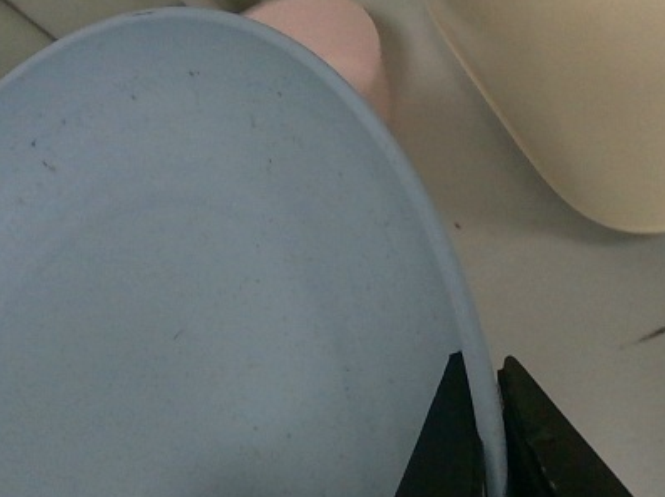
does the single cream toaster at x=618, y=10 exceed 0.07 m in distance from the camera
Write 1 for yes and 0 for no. 1
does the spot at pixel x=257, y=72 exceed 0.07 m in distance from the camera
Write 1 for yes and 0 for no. 1
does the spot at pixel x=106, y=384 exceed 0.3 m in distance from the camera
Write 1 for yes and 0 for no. 0
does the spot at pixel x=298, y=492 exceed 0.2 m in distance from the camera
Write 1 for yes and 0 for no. 0
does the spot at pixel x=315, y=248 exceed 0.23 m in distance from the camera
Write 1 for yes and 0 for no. 0
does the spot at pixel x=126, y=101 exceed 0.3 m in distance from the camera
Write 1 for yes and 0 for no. 0
